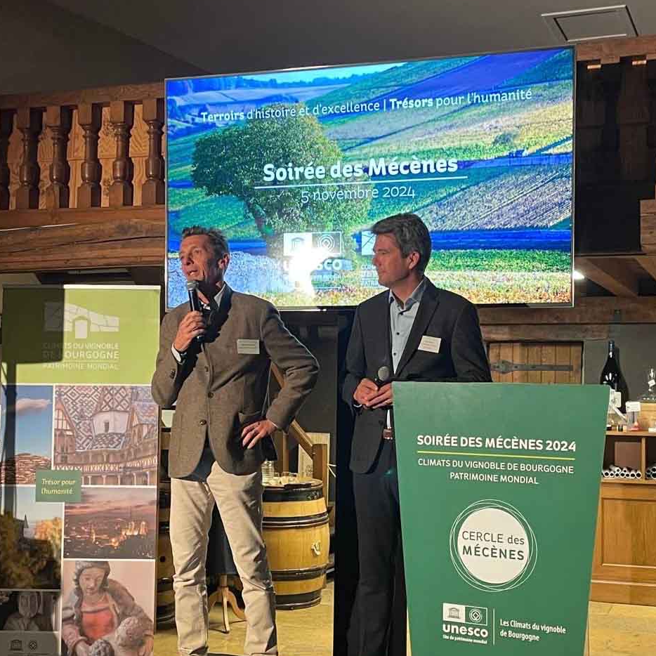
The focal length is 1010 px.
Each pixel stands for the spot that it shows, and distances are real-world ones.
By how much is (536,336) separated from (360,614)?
16.8 ft

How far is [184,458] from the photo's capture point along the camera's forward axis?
4.11 m

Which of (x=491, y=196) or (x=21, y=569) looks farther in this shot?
(x=21, y=569)

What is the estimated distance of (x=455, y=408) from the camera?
10.1 ft

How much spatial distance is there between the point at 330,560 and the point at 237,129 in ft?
15.8

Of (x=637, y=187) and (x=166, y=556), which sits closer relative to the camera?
(x=637, y=187)

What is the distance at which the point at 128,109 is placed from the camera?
5.47m

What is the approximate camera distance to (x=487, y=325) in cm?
909

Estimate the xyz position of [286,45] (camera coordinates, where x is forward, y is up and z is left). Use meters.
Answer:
(7.67, 2.13, 0.31)

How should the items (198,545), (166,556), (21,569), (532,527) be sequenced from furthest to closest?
(166,556), (21,569), (198,545), (532,527)

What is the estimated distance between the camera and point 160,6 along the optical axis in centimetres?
704

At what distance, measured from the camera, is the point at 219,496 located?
4068 millimetres

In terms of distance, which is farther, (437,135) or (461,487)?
(437,135)

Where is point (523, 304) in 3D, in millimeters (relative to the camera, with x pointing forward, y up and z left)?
(4168, 96, -805)

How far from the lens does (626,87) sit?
4725 mm

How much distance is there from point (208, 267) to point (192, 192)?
1.33ft

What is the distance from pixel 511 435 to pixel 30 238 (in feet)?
11.6

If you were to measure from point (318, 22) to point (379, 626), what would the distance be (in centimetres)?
464

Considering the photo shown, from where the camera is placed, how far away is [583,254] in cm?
475

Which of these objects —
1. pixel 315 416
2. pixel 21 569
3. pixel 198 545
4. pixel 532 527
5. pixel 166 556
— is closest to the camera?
pixel 532 527

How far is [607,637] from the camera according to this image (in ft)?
21.9

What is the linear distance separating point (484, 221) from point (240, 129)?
1.20 metres

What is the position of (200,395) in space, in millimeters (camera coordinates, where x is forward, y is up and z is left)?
(4165, -277, 527)
